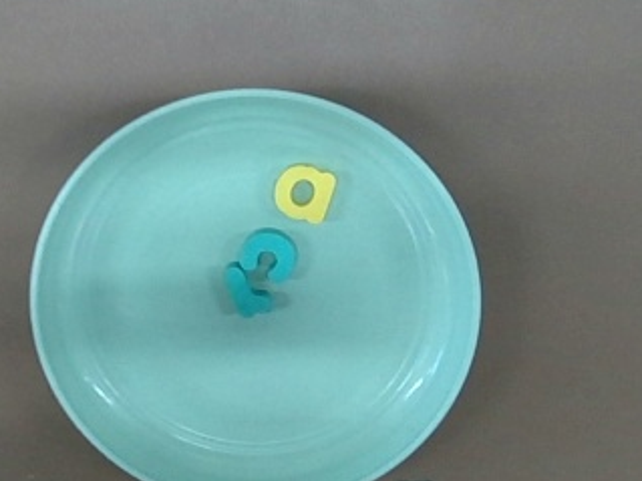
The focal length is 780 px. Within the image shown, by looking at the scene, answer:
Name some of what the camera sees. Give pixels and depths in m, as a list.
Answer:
- green plate (151, 419): 0.370 m

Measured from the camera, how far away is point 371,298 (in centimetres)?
36.7

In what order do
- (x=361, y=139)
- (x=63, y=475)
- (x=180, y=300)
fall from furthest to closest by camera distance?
(x=63, y=475), (x=180, y=300), (x=361, y=139)

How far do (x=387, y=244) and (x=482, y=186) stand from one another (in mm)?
50

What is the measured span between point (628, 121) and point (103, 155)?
230 mm

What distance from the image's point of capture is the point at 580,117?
0.358 m

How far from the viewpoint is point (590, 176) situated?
0.366 meters

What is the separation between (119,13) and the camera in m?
0.328

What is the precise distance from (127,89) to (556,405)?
25.3 cm

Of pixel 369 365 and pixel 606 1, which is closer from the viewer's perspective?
pixel 606 1

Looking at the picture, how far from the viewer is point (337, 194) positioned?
0.352 m

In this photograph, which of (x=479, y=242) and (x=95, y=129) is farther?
(x=479, y=242)

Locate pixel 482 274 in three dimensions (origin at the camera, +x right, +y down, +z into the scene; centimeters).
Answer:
(7.3, 1.5, 37.5)

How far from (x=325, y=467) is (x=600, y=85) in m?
0.213

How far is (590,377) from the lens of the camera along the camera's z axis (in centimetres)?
39.4

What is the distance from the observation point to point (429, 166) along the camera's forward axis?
359 millimetres

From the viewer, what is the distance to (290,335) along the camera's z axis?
370mm

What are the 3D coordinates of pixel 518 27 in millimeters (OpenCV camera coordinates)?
(84, -92, 345)
